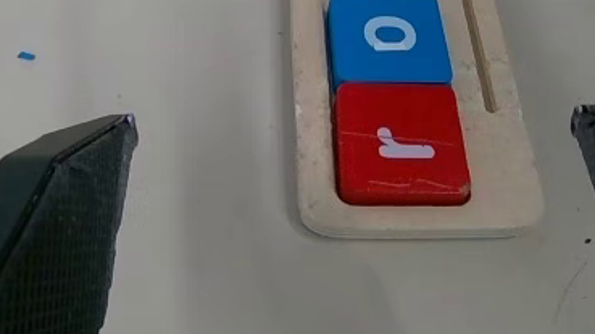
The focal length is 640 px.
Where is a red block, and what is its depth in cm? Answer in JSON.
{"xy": [397, 129], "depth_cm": 16.4}
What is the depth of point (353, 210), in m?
0.160
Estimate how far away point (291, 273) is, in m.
0.156
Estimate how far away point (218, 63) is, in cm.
18.8
